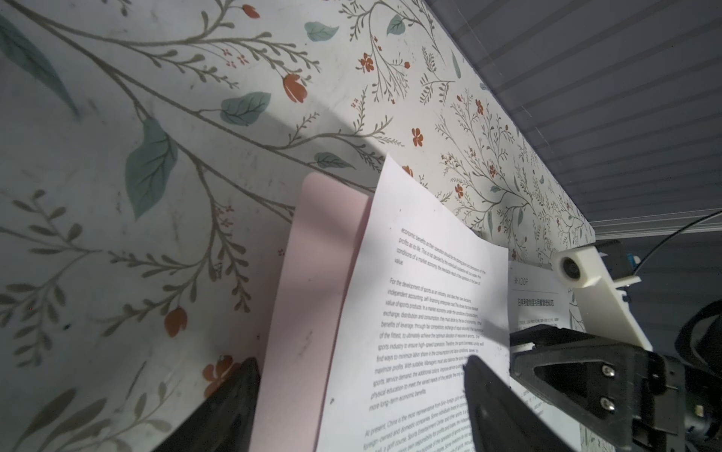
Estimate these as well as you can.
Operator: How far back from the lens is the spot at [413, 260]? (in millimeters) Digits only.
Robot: 176
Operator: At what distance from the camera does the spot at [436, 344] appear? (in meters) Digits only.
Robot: 0.188
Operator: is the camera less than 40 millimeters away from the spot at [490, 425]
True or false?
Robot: False
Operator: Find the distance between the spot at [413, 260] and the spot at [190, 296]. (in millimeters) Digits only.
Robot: 129
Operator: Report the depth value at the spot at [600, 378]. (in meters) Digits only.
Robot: 0.191
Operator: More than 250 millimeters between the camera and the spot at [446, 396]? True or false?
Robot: False
